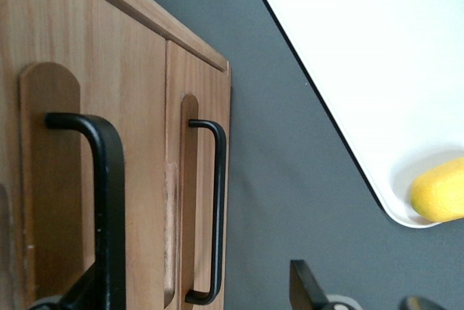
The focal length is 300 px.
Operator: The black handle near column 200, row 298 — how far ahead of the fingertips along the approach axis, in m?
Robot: 0.114
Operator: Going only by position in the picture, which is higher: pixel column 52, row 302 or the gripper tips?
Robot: the gripper tips
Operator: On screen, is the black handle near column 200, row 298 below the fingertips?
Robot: yes
